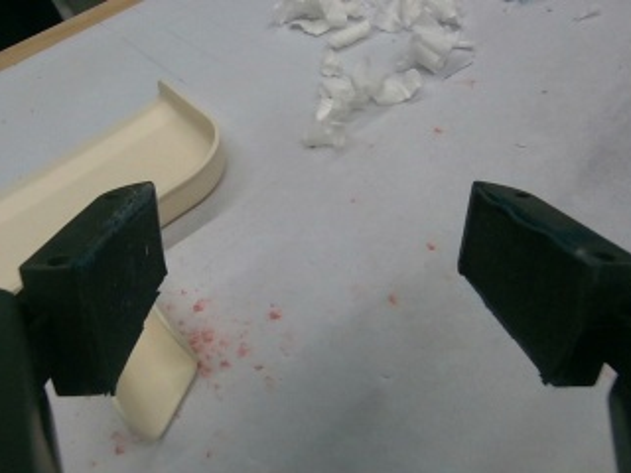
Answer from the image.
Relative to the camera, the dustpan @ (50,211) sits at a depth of 0.220 meters.
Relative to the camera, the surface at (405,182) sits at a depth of 0.203 meters.
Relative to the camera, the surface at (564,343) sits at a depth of 0.082 meters.
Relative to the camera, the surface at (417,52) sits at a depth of 0.250 meters.
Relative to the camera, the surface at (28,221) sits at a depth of 0.218 meters.
